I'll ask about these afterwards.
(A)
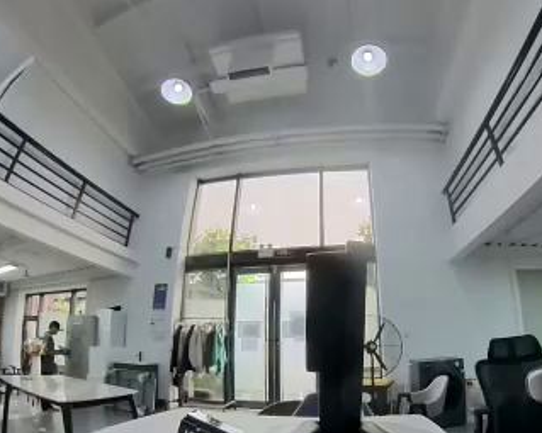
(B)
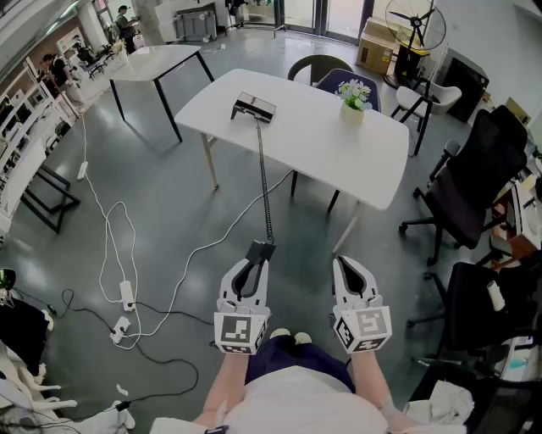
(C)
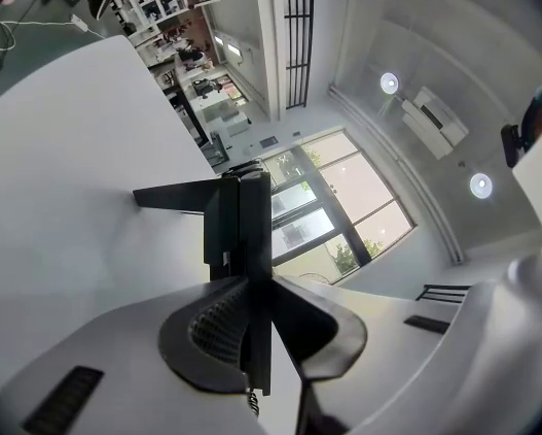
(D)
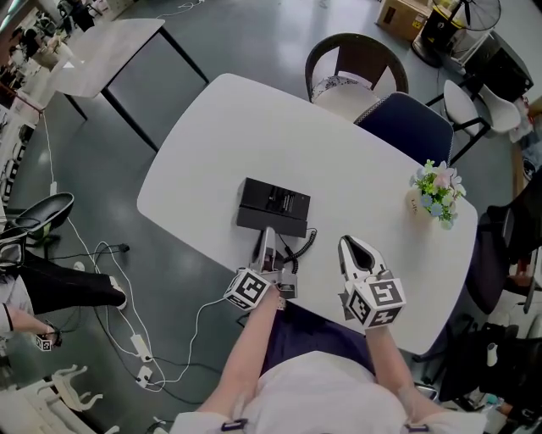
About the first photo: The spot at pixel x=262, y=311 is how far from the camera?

Around 418cm.

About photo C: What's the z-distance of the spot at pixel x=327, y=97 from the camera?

Around 433cm.

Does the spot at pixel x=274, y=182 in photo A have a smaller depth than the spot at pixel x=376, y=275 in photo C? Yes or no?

No.

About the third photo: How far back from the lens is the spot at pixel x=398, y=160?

Around 332cm.

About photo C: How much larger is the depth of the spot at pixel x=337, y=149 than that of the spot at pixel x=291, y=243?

Around 61cm.

